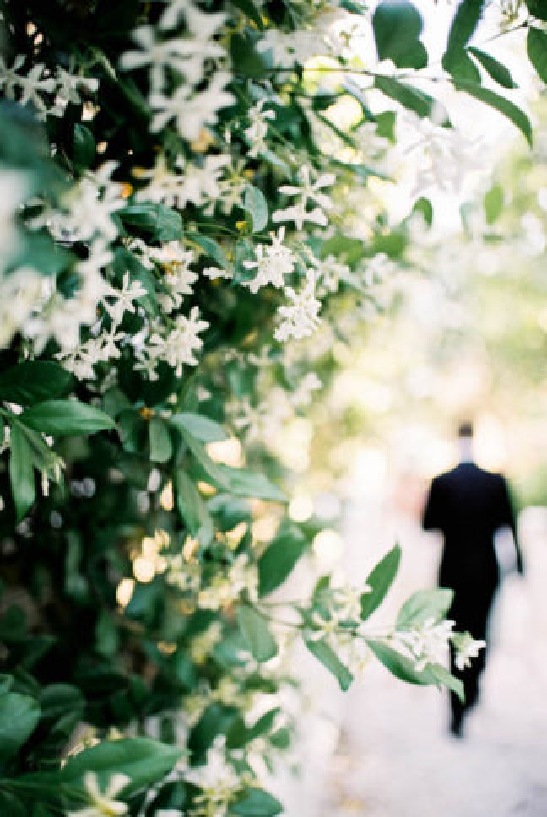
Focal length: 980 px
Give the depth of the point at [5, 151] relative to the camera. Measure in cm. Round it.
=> 34
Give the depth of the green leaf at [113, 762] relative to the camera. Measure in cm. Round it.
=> 42
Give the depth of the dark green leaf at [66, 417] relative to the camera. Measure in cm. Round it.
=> 45
